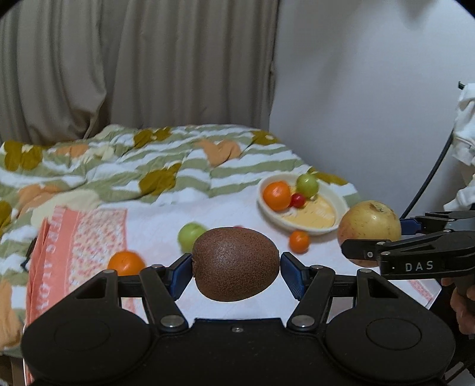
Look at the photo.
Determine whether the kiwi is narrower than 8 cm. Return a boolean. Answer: True
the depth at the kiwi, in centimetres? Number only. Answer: 12.9
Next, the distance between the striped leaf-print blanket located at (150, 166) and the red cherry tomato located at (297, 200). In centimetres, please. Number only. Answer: 67.3
